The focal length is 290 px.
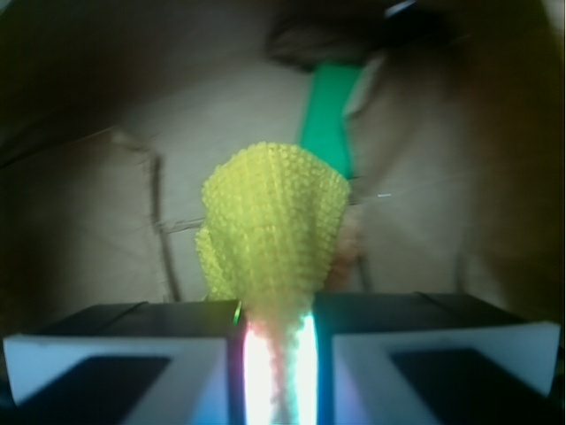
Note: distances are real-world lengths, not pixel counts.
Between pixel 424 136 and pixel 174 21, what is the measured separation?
0.456 feet

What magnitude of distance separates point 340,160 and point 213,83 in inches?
3.16

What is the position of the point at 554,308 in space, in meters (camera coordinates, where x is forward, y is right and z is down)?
(0.098, 0.108, 0.035)

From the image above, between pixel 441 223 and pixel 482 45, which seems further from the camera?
pixel 441 223

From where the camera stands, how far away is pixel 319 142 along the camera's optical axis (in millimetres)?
145

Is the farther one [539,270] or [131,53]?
[131,53]

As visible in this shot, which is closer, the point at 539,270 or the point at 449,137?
the point at 539,270

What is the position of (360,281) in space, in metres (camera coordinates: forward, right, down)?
(0.157, 0.049, 0.035)

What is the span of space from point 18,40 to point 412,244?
0.206 meters

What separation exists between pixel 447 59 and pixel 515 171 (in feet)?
0.211

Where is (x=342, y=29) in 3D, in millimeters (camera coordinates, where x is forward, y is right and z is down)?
(140, 37, -93)

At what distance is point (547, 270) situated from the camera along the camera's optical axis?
100mm

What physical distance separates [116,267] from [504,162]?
19.9 centimetres

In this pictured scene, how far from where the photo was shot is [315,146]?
0.145m

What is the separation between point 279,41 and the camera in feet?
0.467

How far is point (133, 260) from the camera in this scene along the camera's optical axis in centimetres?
15.6

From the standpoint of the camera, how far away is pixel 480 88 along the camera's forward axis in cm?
12.5

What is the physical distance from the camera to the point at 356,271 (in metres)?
0.157

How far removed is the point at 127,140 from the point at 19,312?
0.117 meters

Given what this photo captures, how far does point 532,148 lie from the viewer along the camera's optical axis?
10.2cm

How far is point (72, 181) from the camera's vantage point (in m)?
0.155
